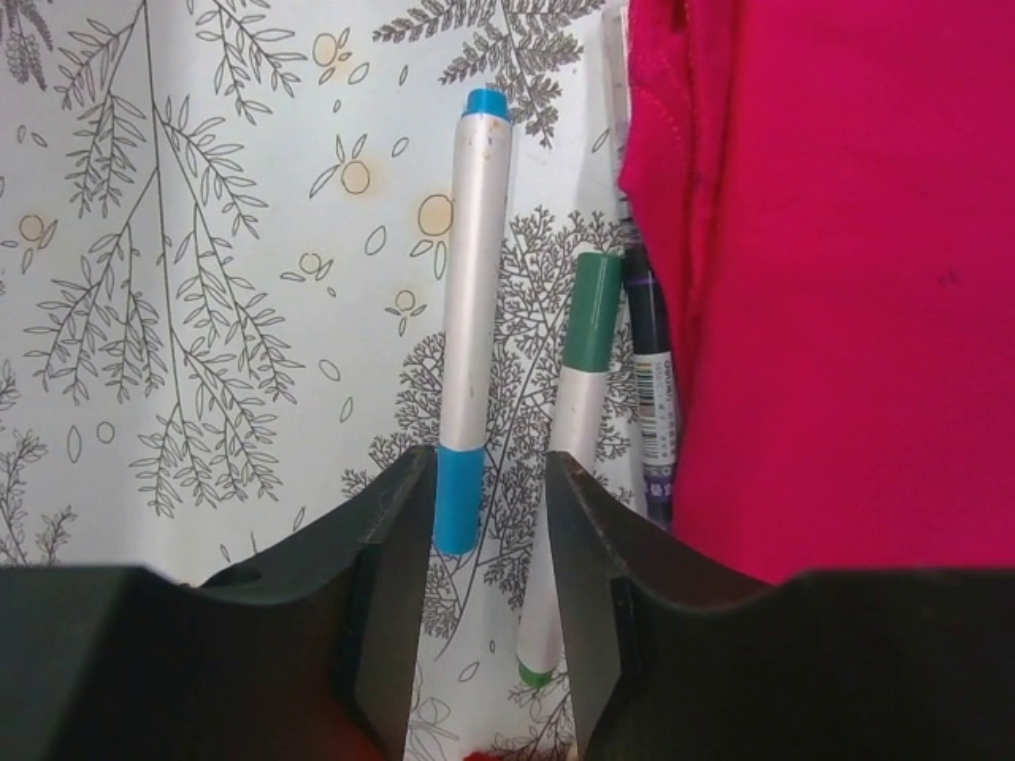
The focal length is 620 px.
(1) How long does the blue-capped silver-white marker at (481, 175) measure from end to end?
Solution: 12.3 centimetres.
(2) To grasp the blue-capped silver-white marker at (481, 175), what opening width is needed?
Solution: 1.4 centimetres.
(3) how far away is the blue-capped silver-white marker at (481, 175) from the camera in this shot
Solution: 16.1 centimetres.
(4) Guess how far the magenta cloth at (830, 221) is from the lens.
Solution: 14.4 centimetres.
